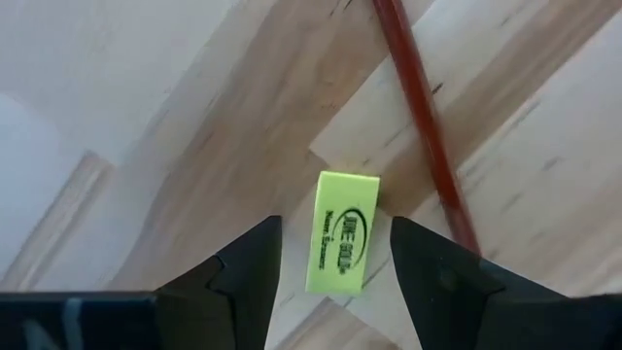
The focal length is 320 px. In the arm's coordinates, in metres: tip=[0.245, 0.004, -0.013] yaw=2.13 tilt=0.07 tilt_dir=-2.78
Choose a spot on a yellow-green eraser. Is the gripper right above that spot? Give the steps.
Yellow-green eraser: at (342, 233)
Going straight down, the gripper lands at: (342, 231)
Gap right in the image: about 0.000 m
Gap up in the image: about -0.001 m
Image right, in the arm's axes = (cos(yaw), sin(yaw)) = (cos(2.13), sin(2.13)) = (-0.531, 0.848)
Image up, in the arm's axes = (-sin(yaw), cos(yaw)) = (-0.848, -0.531)
Move = gap right * image right + gap up * image up = 0.000 * (-0.531, 0.848) + (-0.001) * (-0.848, -0.531) = (0.001, 0.001) m
New position = tip + move = (0.245, 0.004) + (0.001, 0.001) = (0.246, 0.005) m
Length of the move = sqrt(0.001^2 + 0.001^2) = 0.001 m
Lined up (within 0.02 m)? 0.001 < 0.02, so yes
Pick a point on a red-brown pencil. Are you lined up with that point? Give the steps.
Red-brown pencil: at (422, 126)
Going straight down, the gripper lands at: (342, 231)
Gap right in the image: about 0.025 m
Gap up in the image: about 0.036 m
Image right, in the arm's axes = (cos(yaw), sin(yaw)) = (cos(2.13), sin(2.13)) = (-0.531, 0.848)
Image up, in the arm's axes = (-sin(yaw), cos(yaw)) = (-0.848, -0.531)
Move = gap right * image right + gap up * image up = 0.025 * (-0.531, 0.848) + 0.036 * (-0.848, -0.531) = (-0.044, 0.002) m
New position = tip + move = (0.245, 0.004) + (-0.044, 0.002) = (0.201, 0.006) m
Length of the move = sqrt((-0.044)^2 + 0.002^2) = 0.044 m
Lined up (within 0.02 m)? 0.044 >= 0.02, so no
